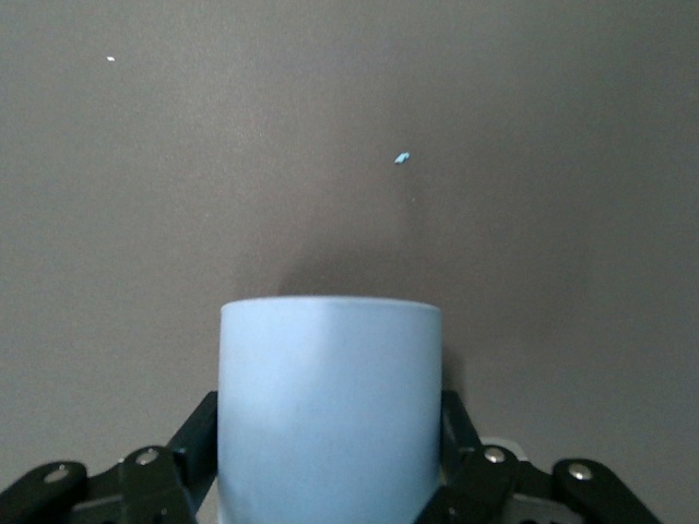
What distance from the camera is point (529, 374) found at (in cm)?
18.4

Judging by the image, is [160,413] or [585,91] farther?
[585,91]

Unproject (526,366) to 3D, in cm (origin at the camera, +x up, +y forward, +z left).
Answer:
(-4.5, 18.5, -7.7)

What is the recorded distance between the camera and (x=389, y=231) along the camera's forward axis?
193 mm

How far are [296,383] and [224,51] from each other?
17.4 cm

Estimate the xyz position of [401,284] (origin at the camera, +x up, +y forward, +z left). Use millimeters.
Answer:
(-9, 190, -22)

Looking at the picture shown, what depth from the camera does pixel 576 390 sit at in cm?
18.3

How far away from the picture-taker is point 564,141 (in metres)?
0.200

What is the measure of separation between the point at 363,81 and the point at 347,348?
146 mm

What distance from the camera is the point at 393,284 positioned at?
7.48 inches

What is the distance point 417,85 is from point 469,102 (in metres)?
0.026

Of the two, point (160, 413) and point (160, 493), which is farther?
point (160, 413)

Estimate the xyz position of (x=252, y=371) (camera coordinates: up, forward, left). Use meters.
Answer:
(-0.029, 0.113, 0.027)

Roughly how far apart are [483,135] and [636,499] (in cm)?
15.6

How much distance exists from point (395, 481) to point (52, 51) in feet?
0.805

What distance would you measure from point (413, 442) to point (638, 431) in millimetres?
129

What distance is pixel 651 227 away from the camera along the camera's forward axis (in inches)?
7.64

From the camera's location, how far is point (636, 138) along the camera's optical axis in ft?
0.658

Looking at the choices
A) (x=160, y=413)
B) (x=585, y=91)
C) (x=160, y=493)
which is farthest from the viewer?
(x=585, y=91)

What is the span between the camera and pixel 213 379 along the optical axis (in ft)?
0.602

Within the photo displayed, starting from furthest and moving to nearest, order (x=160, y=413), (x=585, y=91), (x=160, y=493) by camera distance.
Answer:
(x=585, y=91), (x=160, y=413), (x=160, y=493)

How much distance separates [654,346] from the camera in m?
0.186

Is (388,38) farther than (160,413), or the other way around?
(388,38)
